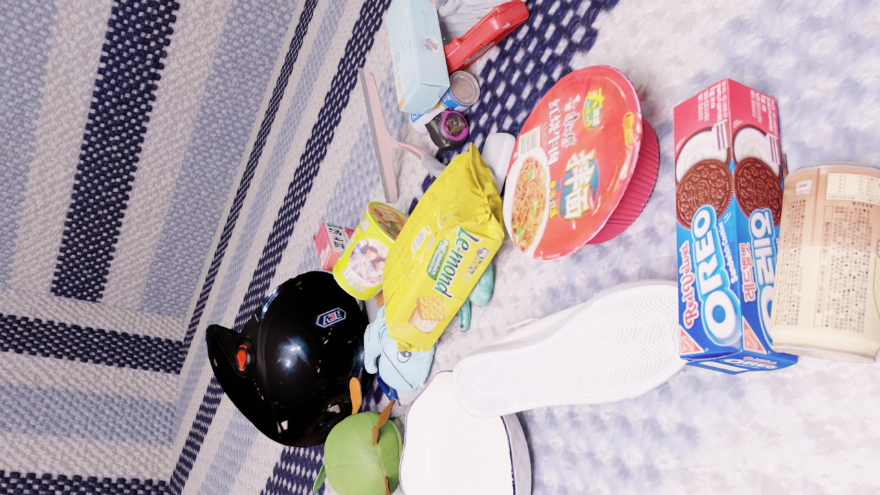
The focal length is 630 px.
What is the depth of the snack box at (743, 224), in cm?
46.0
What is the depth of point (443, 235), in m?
0.761
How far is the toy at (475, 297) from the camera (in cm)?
78.8
